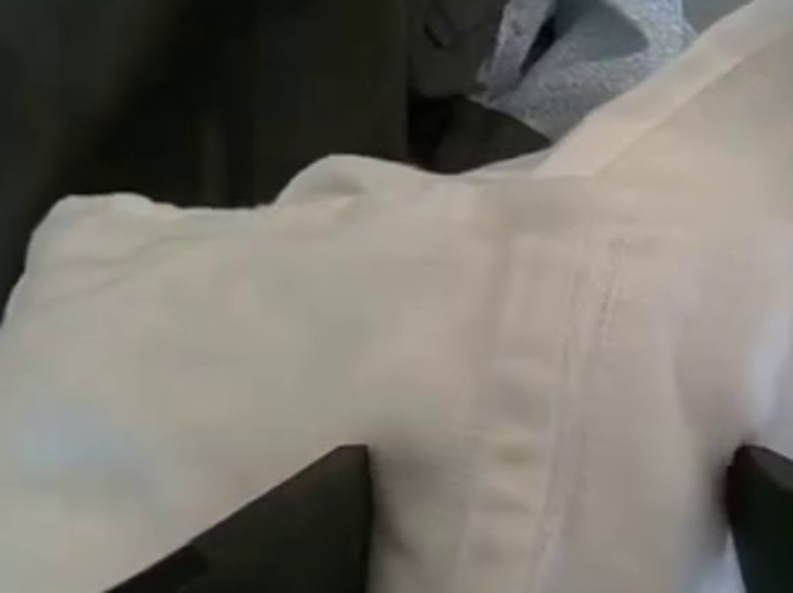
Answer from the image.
[INFO] vertical gripper jog to the cloth at (541, 481) in wrist frame: 6 millimeters up
